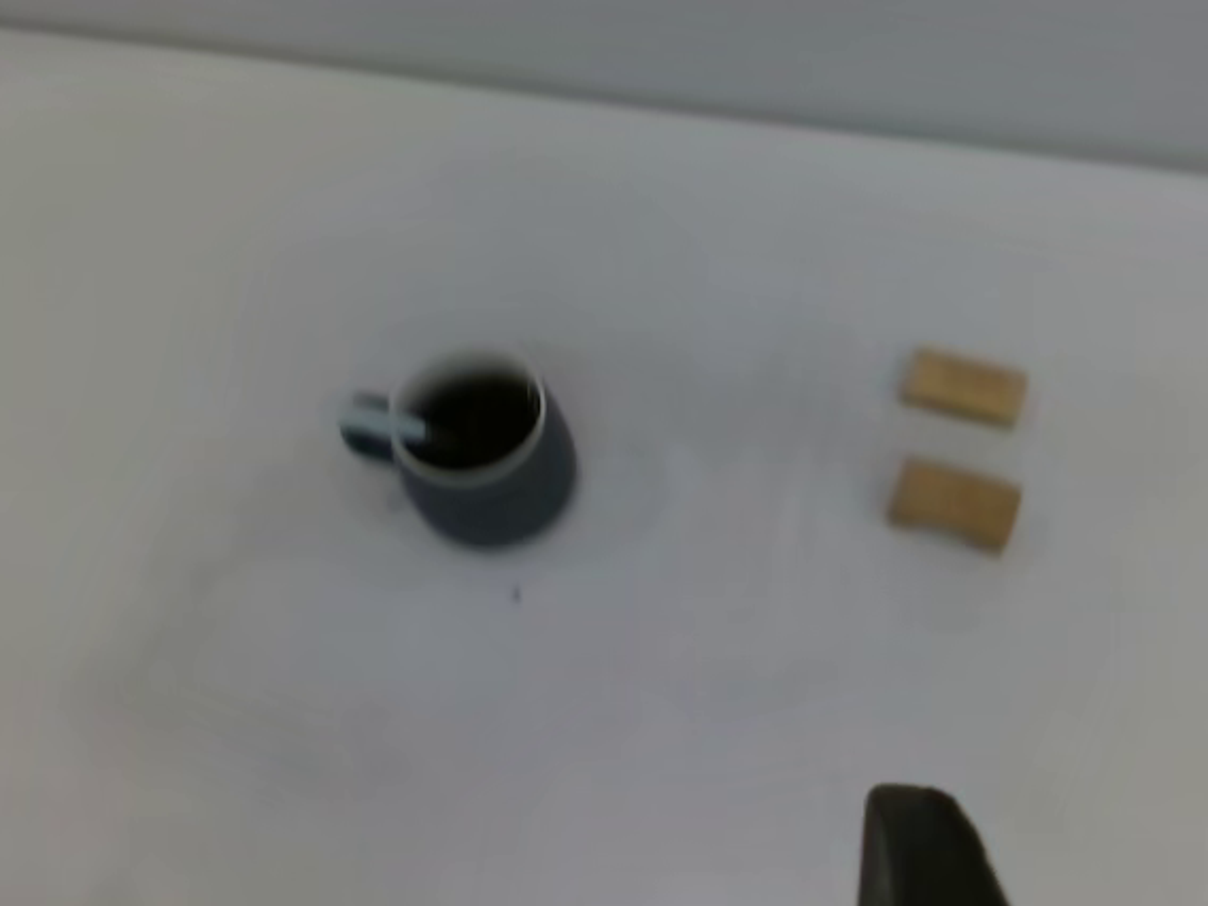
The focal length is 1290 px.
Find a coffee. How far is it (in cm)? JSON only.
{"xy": [479, 415], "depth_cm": 67.4}
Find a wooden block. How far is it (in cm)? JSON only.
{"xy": [943, 498], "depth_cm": 64.7}
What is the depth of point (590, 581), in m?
0.677
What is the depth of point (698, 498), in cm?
68.9
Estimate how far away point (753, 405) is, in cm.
70.8
